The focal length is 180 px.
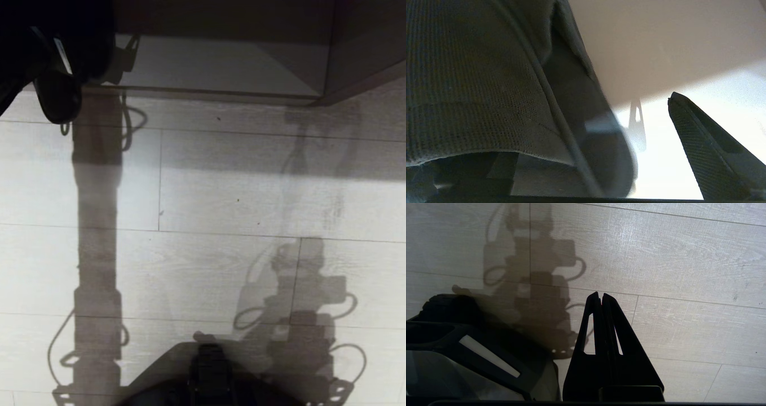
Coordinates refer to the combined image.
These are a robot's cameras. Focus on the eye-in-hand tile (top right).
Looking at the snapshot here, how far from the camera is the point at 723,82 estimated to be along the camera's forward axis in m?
0.248

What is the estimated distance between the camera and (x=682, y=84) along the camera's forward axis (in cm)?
23.7

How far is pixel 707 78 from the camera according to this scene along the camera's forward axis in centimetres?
24.8

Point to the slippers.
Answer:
(476,85)

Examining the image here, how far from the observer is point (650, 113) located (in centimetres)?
21.3

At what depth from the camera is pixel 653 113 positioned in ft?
0.700

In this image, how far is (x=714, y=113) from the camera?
24.5 centimetres
